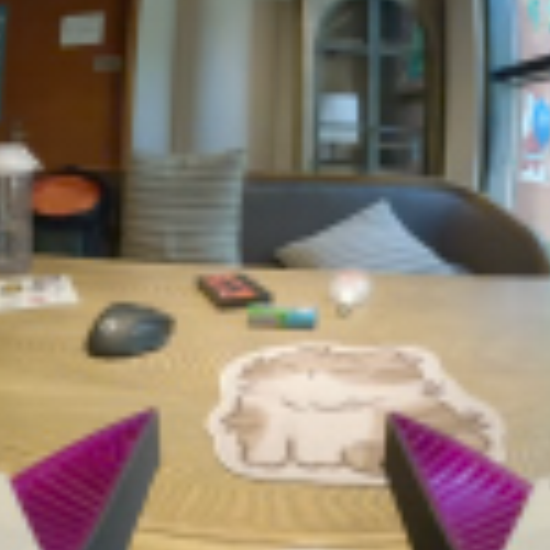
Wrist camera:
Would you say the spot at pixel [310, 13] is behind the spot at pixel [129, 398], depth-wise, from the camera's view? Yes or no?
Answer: Yes
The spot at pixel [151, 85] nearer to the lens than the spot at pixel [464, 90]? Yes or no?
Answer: No
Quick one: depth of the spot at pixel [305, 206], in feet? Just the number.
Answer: 5.7
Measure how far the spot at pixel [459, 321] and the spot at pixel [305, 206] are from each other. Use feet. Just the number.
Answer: 3.8
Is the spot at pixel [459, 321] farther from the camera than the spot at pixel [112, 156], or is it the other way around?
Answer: spot at pixel [112, 156]
